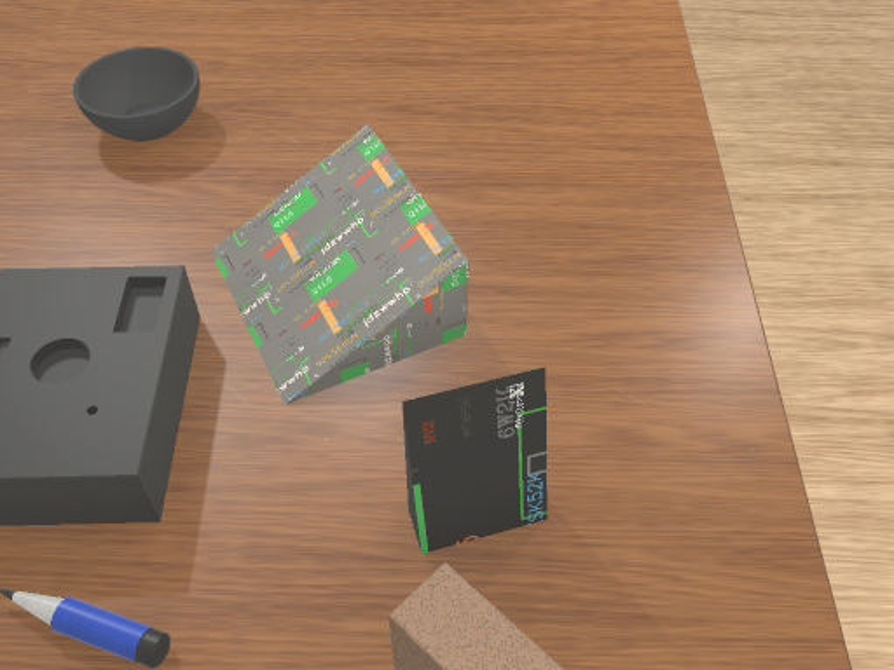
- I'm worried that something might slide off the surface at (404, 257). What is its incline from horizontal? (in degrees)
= 28
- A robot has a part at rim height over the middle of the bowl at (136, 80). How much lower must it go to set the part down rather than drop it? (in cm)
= 3.4
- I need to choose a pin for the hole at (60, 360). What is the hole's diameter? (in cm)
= 3.0
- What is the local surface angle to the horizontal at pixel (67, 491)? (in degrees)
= 90
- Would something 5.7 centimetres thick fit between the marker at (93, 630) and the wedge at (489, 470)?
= yes
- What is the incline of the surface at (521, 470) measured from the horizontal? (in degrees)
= 75
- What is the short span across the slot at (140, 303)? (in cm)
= 2.2
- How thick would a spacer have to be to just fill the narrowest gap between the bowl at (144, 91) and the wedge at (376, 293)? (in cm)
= 11.0
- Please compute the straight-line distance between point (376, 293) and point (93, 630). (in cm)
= 21.9
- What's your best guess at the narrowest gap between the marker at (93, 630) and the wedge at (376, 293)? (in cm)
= 13.7
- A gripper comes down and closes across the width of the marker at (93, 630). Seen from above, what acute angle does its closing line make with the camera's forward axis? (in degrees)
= 20
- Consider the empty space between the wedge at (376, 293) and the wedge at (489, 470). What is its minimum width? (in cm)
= 9.0
